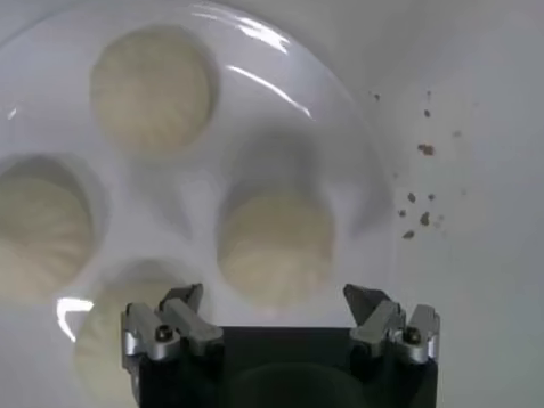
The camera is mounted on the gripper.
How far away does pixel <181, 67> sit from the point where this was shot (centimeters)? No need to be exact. 25 centimeters
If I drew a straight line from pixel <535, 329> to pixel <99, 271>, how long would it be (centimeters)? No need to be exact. 34 centimeters
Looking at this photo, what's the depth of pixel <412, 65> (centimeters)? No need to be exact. 30 centimeters
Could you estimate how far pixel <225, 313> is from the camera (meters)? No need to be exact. 0.27 meters
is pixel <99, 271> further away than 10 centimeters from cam yes
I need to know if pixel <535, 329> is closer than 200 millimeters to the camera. no
